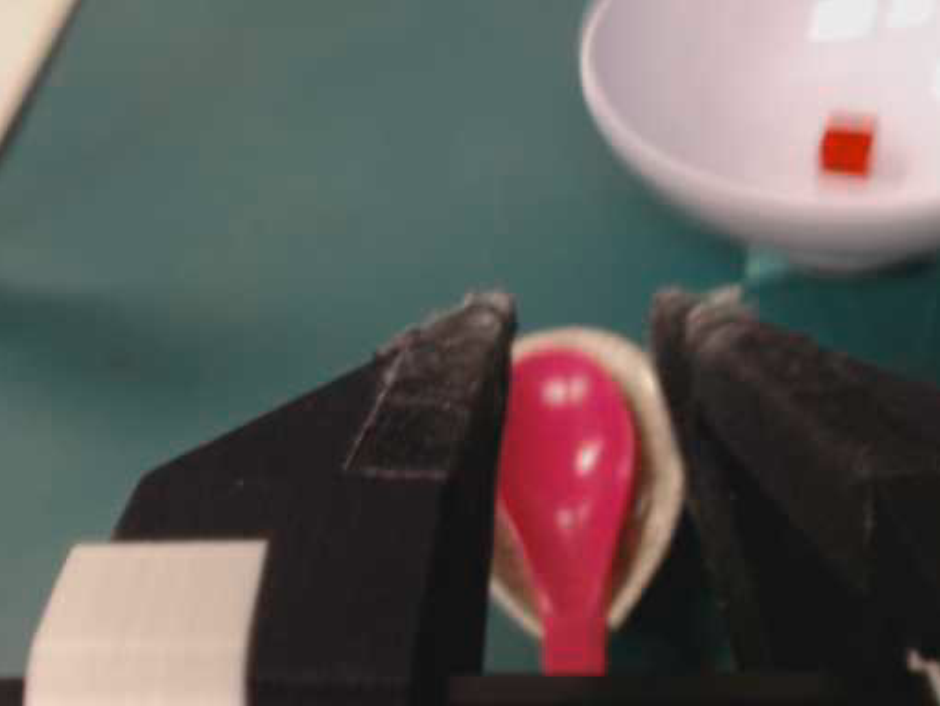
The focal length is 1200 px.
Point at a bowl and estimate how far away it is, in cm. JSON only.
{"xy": [902, 0], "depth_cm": 38.4}
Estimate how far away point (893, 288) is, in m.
0.35
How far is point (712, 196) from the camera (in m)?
0.30
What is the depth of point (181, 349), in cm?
38.1
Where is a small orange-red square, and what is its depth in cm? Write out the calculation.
Location: (848, 139)
Edge pixels: (821, 148), (870, 148)
Size in the image = 870 - 821 = 49 px
Actual size ≈ 1.4 cm
Distance from the camera = focal length · actual size / size in the image = 1200 · 1.4 / 49 = 34.3 cm
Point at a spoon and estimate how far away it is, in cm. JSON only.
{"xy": [564, 474], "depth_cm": 29.5}
